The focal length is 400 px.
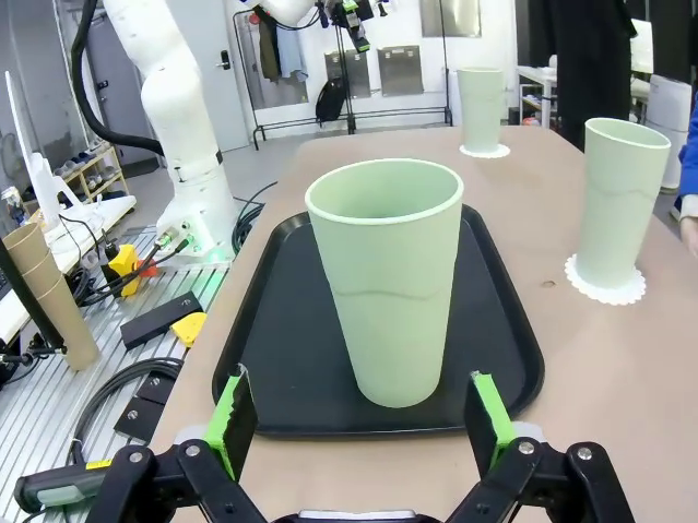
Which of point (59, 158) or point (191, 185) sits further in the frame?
point (59, 158)

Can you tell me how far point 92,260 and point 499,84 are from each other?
3.149ft

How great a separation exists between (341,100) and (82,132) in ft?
8.243

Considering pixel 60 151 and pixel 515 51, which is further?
pixel 515 51

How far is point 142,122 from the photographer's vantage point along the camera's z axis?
4.117 m

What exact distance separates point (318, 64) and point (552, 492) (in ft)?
13.022

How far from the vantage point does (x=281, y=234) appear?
0.506 meters

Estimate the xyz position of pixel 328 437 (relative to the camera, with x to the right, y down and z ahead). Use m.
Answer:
(-0.015, 0.123, 0.260)

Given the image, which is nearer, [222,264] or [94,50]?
[222,264]

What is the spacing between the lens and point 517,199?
0.529 metres

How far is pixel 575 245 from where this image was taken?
0.418 metres

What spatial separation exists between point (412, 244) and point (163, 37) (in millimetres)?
661

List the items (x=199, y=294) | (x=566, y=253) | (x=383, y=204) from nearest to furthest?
(x=383, y=204)
(x=566, y=253)
(x=199, y=294)

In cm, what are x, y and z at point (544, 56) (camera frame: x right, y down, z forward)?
(201.9, -214.9, 339.2)

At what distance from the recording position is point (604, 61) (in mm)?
1507

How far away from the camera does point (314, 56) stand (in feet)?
11.372

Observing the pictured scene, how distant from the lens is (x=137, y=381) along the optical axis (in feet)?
1.663

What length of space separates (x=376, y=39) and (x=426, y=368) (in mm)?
3837

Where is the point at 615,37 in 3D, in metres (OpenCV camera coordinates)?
(1.319, -1.127, 1.427)

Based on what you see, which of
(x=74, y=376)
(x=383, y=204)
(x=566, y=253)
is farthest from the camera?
(x=74, y=376)

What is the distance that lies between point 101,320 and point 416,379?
0.654m

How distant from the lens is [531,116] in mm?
3055

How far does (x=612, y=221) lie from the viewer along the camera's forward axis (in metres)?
0.305
